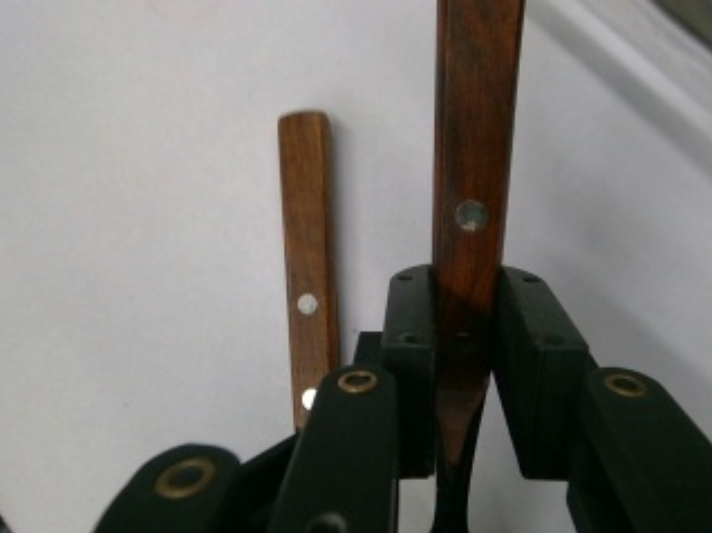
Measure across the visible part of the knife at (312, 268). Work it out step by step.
Real span ≈ 1.4 cm
Opposite edges: (285, 270), (334, 268)
Apparent span = sqrt((334 - 285)^2 + (270 - 268)^2) = 49 px
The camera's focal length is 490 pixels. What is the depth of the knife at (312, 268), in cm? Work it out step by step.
Depth = focal length * real span / apparent span = 490 * 1.4 / 49 = 14.0 cm
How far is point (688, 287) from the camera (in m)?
0.138
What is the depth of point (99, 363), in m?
0.155
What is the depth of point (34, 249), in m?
0.163
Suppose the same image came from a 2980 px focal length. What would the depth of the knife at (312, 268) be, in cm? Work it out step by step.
Depth = focal length * real span / apparent span = 2980 * 1.4 / 49 = 85.1 cm
